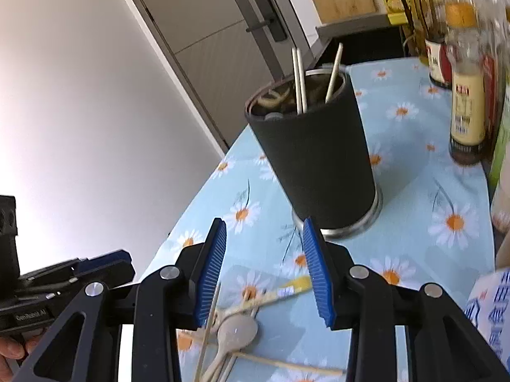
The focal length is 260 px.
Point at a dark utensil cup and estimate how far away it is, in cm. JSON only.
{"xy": [318, 157], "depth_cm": 21.8}
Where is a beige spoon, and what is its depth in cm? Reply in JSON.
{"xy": [236, 333], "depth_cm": 22.0}
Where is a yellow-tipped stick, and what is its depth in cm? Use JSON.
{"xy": [291, 288], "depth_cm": 24.9}
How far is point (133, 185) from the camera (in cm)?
138.2
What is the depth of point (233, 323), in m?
0.232
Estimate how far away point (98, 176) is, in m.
1.198
